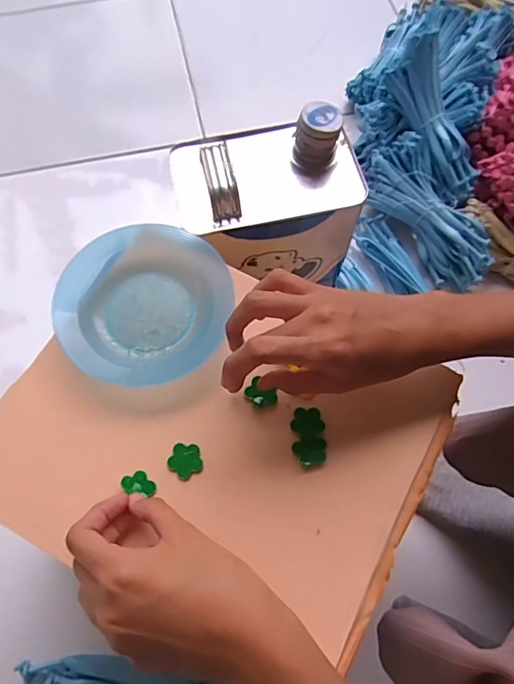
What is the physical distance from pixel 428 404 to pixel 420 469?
0.045 meters

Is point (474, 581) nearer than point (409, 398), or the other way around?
point (409, 398)

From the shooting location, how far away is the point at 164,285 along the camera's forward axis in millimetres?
363

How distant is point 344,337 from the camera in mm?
277

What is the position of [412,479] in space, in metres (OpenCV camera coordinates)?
(0.103, 0.092, 0.317)

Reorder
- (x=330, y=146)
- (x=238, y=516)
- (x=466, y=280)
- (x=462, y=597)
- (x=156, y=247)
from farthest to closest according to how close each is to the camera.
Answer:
(x=466, y=280)
(x=462, y=597)
(x=330, y=146)
(x=156, y=247)
(x=238, y=516)

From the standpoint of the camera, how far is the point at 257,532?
0.307 m

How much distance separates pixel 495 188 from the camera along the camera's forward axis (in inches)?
25.46

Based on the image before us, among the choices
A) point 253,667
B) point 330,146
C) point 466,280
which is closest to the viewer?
point 253,667

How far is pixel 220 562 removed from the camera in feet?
0.831

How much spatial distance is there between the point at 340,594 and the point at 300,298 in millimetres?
185

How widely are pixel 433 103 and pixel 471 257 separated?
0.222m

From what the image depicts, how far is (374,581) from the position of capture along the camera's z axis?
0.971ft

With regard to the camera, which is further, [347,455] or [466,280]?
[466,280]

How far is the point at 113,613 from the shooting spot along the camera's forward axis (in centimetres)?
23.4

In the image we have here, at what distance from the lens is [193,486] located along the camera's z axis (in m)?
0.317

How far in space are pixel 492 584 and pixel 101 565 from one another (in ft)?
1.443

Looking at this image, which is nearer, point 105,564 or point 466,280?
point 105,564

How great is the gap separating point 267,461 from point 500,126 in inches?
23.28

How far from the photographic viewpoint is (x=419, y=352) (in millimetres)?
297

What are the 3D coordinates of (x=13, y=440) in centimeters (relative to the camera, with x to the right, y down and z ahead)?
(-16.9, 6.9, 32.0)

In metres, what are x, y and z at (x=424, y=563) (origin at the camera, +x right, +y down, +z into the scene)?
(0.181, 0.241, 0.519)

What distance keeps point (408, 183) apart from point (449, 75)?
182 mm
